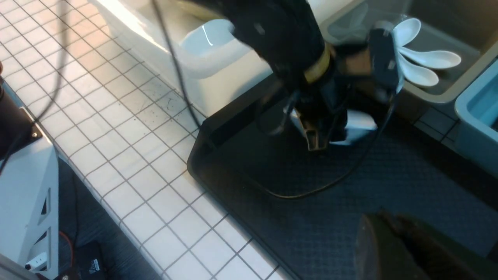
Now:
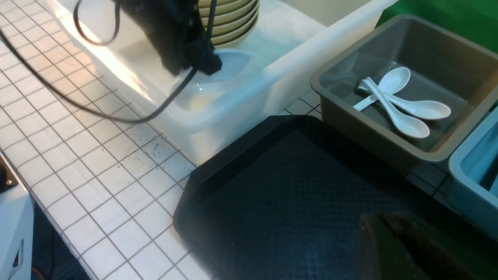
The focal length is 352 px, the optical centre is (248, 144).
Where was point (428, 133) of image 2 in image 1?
[436, 82]
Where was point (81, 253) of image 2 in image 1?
[102, 196]
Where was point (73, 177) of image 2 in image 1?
[93, 129]
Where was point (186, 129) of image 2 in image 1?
[197, 75]
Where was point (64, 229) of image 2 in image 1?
[86, 175]
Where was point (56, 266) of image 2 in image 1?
[80, 231]
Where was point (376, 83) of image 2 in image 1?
hidden
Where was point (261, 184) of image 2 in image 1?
[271, 133]
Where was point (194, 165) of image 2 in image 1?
[205, 117]
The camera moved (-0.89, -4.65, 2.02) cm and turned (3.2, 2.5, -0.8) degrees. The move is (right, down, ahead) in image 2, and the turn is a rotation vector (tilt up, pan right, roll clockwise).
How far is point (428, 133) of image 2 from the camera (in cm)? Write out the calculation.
In image 1: (436, 82)
Lens distortion: small
Corrected for the turn = (436, 82) rotated by (-3.2, -2.5, 0.8) degrees = (416, 106)
Shift in y = 106 - 133 = -27 px
Pixels from centre = 106 - 144 = -38 px
Depth = (focal length · move down - pixels from centre · move ahead) / shift = (352 · (-4.65) - (-38) · 2.02) / (-27) = (-1636.8 - (-76.76)) / (-27) = -1560.04 / (-27) = 57.8 cm
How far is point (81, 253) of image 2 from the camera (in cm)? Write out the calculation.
In image 1: (102, 196)
Lens distortion: small
Corrected for the turn = (102, 196) rotated by (-3.2, -2.5, 0.8) degrees = (81, 215)
Shift in y = 215 - 253 = -38 px
Pixels from centre = 215 - 144 = 71 px
Depth = (focal length · move down - pixels from centre · move ahead) / shift = (352 · (-4.65) - 71 · 2.02) / (-38) = (-1636.8 - 143.42) / (-38) = -1780.22 / (-38) = 46.8 cm
